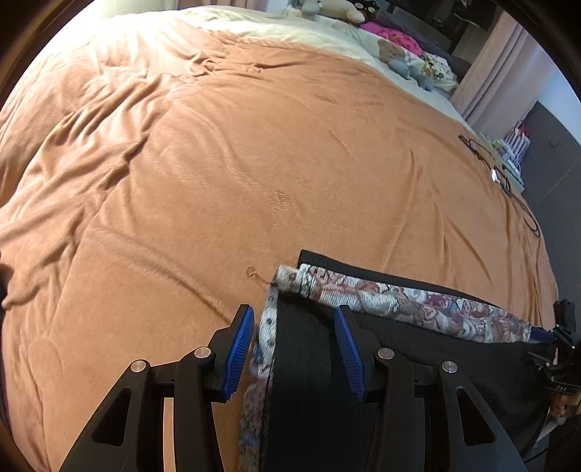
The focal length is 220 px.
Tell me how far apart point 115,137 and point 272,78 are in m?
0.28

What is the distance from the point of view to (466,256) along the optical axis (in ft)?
0.75

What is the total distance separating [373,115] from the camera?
31.9 centimetres

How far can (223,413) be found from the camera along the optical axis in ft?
0.34

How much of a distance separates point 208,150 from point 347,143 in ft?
0.55

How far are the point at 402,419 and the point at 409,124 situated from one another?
0.47 m

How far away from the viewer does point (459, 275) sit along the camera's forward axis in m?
0.21

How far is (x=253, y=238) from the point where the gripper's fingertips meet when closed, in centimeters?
6.4

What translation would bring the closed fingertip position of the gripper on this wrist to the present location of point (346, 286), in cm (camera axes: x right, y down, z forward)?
(3.7, -1.2, 1.4)

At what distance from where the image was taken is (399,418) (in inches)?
1.74

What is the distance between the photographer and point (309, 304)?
13.9cm

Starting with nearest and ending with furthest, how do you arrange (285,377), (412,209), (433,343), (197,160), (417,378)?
(417,378)
(285,377)
(433,343)
(197,160)
(412,209)

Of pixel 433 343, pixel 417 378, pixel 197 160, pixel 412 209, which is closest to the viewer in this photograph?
pixel 417 378

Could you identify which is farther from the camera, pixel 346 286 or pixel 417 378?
pixel 346 286

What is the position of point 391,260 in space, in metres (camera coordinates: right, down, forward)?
(0.092, 0.007, 0.191)

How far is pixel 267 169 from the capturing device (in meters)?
0.20

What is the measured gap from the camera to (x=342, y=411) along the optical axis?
111 millimetres

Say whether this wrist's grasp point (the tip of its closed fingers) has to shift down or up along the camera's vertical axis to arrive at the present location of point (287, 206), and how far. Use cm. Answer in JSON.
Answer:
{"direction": "up", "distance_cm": 7.4}

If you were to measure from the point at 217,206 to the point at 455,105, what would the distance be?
1.62 metres

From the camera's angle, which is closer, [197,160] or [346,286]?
[346,286]

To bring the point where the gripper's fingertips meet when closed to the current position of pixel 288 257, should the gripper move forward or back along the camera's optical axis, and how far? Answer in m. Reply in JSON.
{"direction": "forward", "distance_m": 0.035}

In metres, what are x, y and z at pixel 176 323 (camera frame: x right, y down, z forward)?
(-0.073, 0.045, 0.124)

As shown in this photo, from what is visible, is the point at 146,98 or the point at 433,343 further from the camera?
the point at 146,98

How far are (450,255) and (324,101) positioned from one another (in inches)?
11.32

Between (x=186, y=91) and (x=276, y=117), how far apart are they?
147mm

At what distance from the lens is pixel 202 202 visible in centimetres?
17.1

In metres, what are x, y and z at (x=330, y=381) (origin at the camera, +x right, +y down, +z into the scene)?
(0.024, 0.078, 0.120)
